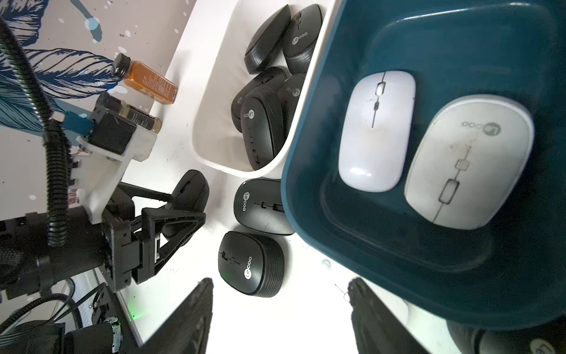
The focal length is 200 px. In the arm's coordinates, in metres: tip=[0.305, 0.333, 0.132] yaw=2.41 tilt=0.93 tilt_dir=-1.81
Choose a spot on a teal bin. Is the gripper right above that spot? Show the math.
Teal bin: at (486, 277)
Where the gripper would land: (346, 267)
Offset right in the image ≈ 0.094 m
Offset up in the image ≈ 0.001 m
Image right, in the arm's axes = (cos(yaw), sin(yaw)) = (cos(2.41), sin(2.41)) = (-0.744, 0.668)
Image up, in the arm's axes = (-sin(yaw), cos(yaw)) = (-0.668, -0.744)
Move = offset right × image right + offset up × image up = 0.094 × (-0.744, 0.668) + 0.001 × (-0.668, -0.744) = (-0.071, 0.062) m
Target = tip + move = (0.305, 0.333) + (-0.071, 0.062) = (0.234, 0.395) m
Distance to move = √((-0.071)² + 0.062²) = 0.094 m
Lined up (within 0.02 m)? 0.094 ≥ 0.02, so no
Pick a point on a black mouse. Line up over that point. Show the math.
Black mouse: at (250, 255)
Where the gripper would land: (346, 267)
Offset right in the image ≈ -0.093 m
Offset up in the image ≈ 0.009 m
Image right, in the arm's axes = (cos(yaw), sin(yaw)) = (cos(2.41), sin(2.41)) = (-0.744, 0.668)
Image up, in the arm's axes = (-sin(yaw), cos(yaw)) = (-0.668, -0.744)
Move = offset right × image right + offset up × image up = -0.093 × (-0.744, 0.668) + 0.009 × (-0.668, -0.744) = (0.063, -0.069) m
Target = tip + move = (0.305, 0.333) + (0.063, -0.069) = (0.368, 0.264) m
Distance to move = √(0.063² + (-0.069)²) = 0.093 m
Lined up to begin with (within 0.02 m)? 0.093 ≥ 0.02, so no
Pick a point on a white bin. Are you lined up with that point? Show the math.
White bin: at (219, 148)
Where the gripper would land: (346, 267)
Offset right in the image ≈ -0.159 m
Offset up in the image ≈ 0.141 m
Image right, in the arm's axes = (cos(yaw), sin(yaw)) = (cos(2.41), sin(2.41)) = (-0.744, 0.668)
Image up, in the arm's axes = (-sin(yaw), cos(yaw)) = (-0.668, -0.744)
Move = offset right × image right + offset up × image up = -0.159 × (-0.744, 0.668) + 0.141 × (-0.668, -0.744) = (0.024, -0.211) m
Target = tip + move = (0.305, 0.333) + (0.024, -0.211) = (0.329, 0.122) m
Distance to move = √(0.024² + (-0.211)²) = 0.212 m
Lined up (within 0.02 m)? 0.212 ≥ 0.02, so no
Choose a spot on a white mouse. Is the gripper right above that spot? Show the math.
White mouse: at (376, 129)
Where the gripper would land: (346, 267)
Offset right in the image ≈ 0.043 m
Offset up in the image ≈ 0.110 m
Image right, in the arm's axes = (cos(yaw), sin(yaw)) = (cos(2.41), sin(2.41)) = (-0.744, 0.668)
Image up, in the arm's axes = (-sin(yaw), cos(yaw)) = (-0.668, -0.744)
Move = offset right × image right + offset up × image up = 0.043 × (-0.744, 0.668) + 0.110 × (-0.668, -0.744) = (-0.105, -0.053) m
Target = tip + move = (0.305, 0.333) + (-0.105, -0.053) = (0.200, 0.280) m
Distance to move = √((-0.105)² + (-0.053)²) = 0.118 m
Lined up (within 0.02 m)? 0.118 ≥ 0.02, so no
